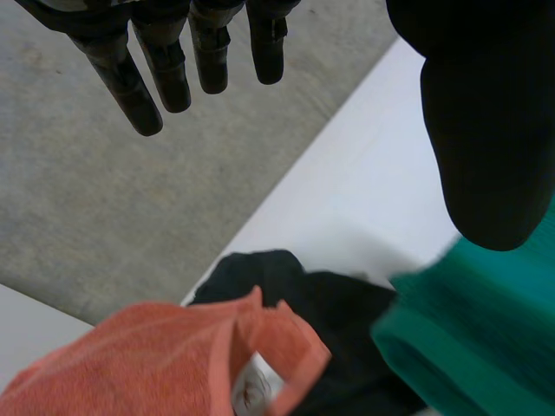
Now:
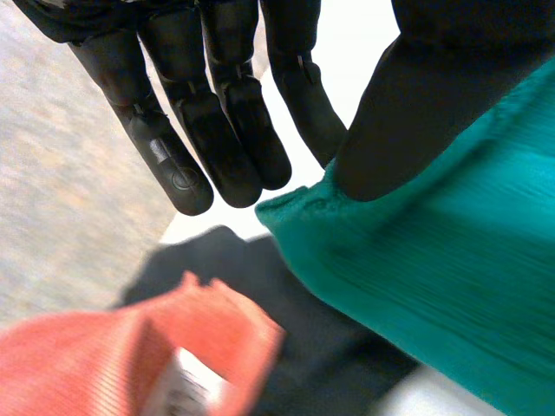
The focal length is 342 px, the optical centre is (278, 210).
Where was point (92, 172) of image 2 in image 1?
[181, 182]
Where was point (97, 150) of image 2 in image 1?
[188, 164]
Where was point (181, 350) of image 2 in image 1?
[257, 354]
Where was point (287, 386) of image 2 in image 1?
[331, 395]
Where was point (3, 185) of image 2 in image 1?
[115, 185]
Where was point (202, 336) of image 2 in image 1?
[271, 346]
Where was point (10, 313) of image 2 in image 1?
[105, 285]
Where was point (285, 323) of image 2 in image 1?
[335, 351]
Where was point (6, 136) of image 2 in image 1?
[123, 147]
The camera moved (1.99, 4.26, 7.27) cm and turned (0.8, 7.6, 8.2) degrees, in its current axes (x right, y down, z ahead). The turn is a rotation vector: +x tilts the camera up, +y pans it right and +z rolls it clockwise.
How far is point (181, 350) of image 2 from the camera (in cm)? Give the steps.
Same point in image 1: (257, 354)
Lens distortion: small
Without the rotation = (257, 354) rotated by (-0.8, -7.6, -8.2) degrees = (232, 366)
Parallax in x = 232 - 181 = 51 px
Pixels from centre = 232 - 278 = -46 px
Depth = (focal length · move right - pixels from centre · move ahead) / parallax = (342 · 1.99 - (-46) · 7.27) / 51 = (680.58 - (-334.42)) / 51 = 1015 / 51 = 19.9 cm
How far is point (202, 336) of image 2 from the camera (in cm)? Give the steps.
Same point in image 1: (271, 346)
Lens distortion: small
Without the rotation = (271, 346) rotated by (-0.8, -7.6, -8.2) degrees = (245, 356)
Parallax in x = 245 - 202 = 43 px
Pixels from centre = 245 - 278 = -33 px
Depth = (focal length · move right - pixels from centre · move ahead) / parallax = (342 · 1.99 - (-33) · 7.27) / 43 = (680.58 - (-239.91)) / 43 = 920.49 / 43 = 21.4 cm
